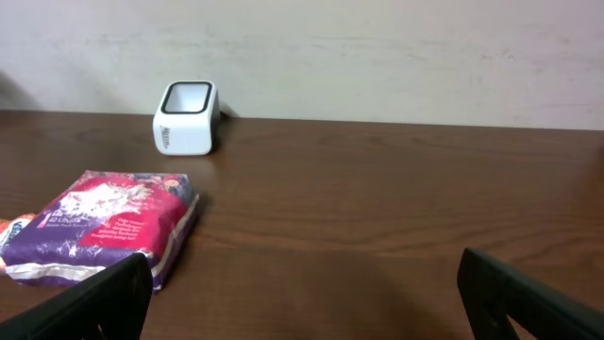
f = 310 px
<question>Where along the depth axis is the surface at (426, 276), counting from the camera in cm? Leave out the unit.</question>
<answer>28.8</answer>
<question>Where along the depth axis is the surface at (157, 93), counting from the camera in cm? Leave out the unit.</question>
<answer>60.2</answer>
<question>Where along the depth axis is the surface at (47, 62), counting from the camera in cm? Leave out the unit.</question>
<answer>58.7</answer>
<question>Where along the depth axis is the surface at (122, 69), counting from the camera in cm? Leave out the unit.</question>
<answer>58.2</answer>
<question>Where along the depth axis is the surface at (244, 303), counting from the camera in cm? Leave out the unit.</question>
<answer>26.4</answer>
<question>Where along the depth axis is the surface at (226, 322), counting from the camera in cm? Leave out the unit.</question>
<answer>24.9</answer>
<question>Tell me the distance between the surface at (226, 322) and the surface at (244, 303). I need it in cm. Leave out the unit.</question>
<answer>2.2</answer>
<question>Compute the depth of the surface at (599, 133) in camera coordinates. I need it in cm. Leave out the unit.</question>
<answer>55.8</answer>
